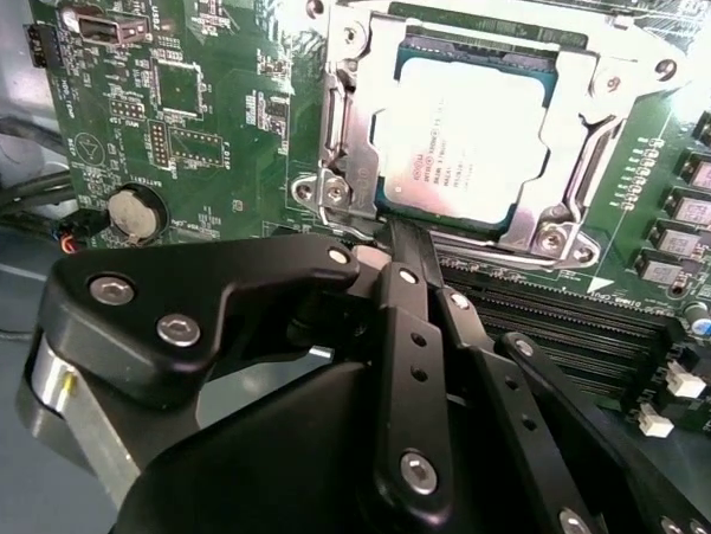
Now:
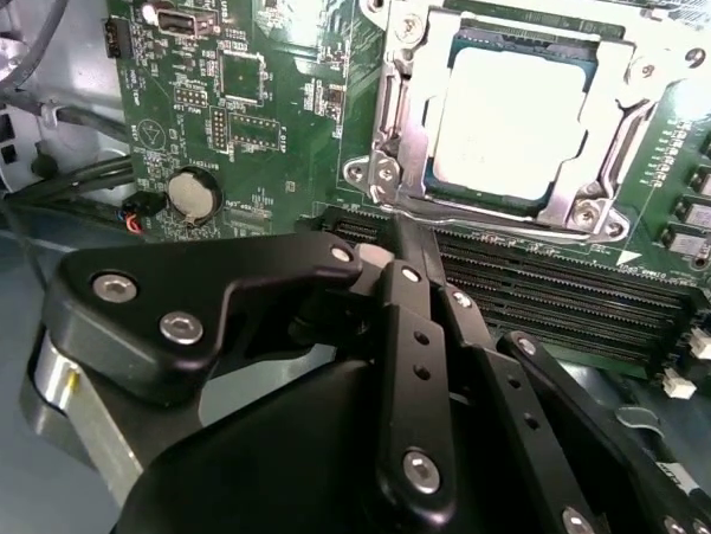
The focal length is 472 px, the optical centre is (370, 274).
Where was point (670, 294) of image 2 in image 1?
[644, 324]
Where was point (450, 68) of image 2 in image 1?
[396, 79]
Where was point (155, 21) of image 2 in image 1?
[76, 28]
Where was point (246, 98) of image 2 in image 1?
[185, 111]
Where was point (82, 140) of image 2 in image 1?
[24, 152]
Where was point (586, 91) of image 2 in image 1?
[546, 106]
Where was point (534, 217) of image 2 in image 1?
[495, 241]
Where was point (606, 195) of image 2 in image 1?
[572, 219]
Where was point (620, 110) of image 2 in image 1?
[584, 127]
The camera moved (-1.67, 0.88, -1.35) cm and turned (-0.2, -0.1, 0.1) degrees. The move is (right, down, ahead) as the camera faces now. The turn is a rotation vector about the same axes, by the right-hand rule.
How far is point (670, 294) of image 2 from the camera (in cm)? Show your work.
In image 1: (644, 324)
Lens distortion: small
Without the rotation = (644, 324) rotated by (0.2, 0.1, -0.1) degrees = (645, 322)
Disparity in y = 322 - 294 = 28 px
Pixels from centre = 322 - 274 = 48 px
Depth = (focal length · move down - pixels from centre · move ahead) / disparity = (472 · 0.88 - 48 · (-1.35)) / 28 = (415.36 - (-64.8)) / 28 = 480.16 / 28 = 17.1 cm
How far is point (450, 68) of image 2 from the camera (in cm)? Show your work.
In image 1: (396, 79)
Lens distortion: small
Without the rotation = (396, 79) rotated by (0.2, 0.1, -0.1) degrees = (397, 77)
Disparity in x = 397 - 450 = -53 px
Pixels from centre = 397 - 370 = 27 px
Depth = (focal length · move right - pixels from centre · move ahead) / disparity = (472 · (-1.67) - 27 · (-1.35)) / (-53) = (-788.24 - (-36.45)) / (-53) = -751.79 / (-53) = 14.2 cm
